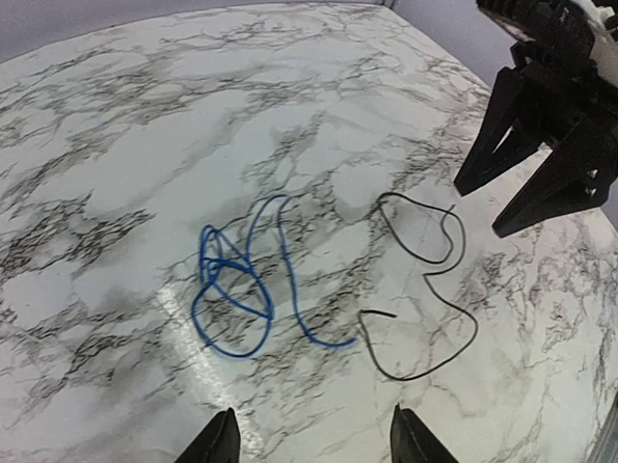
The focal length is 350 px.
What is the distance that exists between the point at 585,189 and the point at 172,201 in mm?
270

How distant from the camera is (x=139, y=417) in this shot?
163 mm

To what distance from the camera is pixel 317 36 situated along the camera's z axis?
17.29 inches

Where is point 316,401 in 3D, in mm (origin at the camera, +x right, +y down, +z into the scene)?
(4, 102, 193)

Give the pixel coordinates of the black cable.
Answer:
[430,291]

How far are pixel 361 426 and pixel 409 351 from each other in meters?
0.063

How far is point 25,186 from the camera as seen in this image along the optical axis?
0.216 meters

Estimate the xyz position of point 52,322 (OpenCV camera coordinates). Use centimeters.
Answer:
(-16.1, 5.5, 17.5)

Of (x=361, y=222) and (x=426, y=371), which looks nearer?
(x=426, y=371)

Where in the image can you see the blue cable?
(238, 291)

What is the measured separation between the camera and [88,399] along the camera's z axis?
6.26 inches

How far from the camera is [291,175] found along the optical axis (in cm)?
28.4

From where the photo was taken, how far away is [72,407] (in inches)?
6.01

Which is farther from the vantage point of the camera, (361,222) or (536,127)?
(361,222)

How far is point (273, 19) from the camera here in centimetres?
44.3

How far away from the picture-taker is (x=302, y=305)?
0.225 m

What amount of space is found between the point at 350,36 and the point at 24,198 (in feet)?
1.509

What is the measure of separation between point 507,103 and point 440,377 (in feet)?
0.602

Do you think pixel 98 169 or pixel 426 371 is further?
pixel 98 169
